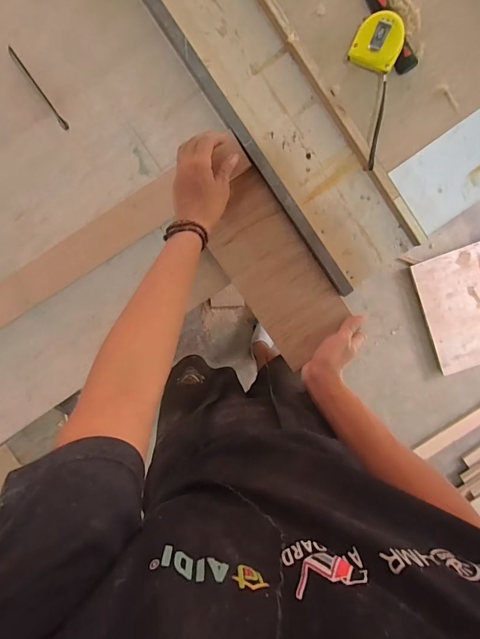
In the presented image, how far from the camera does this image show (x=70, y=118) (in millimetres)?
572

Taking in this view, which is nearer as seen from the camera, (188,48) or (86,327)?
(188,48)

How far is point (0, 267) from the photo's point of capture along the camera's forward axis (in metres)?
0.598

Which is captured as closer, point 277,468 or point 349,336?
point 277,468

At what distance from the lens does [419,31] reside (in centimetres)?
53.5

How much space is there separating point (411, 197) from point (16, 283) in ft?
2.227

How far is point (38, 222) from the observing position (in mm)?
594

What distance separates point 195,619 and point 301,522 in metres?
0.121

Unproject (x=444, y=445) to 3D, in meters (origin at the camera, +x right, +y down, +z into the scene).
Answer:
(0.921, 0.567, 1.593)

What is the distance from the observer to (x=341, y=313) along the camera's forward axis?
0.575 m

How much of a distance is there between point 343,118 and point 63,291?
53.2 cm

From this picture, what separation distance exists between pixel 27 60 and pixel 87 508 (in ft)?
2.205

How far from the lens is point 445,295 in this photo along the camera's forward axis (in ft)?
4.742

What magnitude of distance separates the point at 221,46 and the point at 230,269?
1.107 ft

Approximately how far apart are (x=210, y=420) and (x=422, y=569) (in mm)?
377

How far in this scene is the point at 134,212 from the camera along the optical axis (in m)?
0.569

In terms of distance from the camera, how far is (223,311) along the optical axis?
1512 mm

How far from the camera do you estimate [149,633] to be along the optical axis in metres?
0.175

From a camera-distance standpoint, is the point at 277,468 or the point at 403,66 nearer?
the point at 277,468

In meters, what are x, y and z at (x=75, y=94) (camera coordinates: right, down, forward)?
(-0.266, -0.366, 0.566)

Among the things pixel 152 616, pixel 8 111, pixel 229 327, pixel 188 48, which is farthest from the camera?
pixel 229 327

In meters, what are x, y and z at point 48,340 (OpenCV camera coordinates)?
(-0.344, 0.038, 0.642)

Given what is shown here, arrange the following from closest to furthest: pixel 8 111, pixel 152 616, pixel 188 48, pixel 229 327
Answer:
pixel 152 616 → pixel 188 48 → pixel 8 111 → pixel 229 327
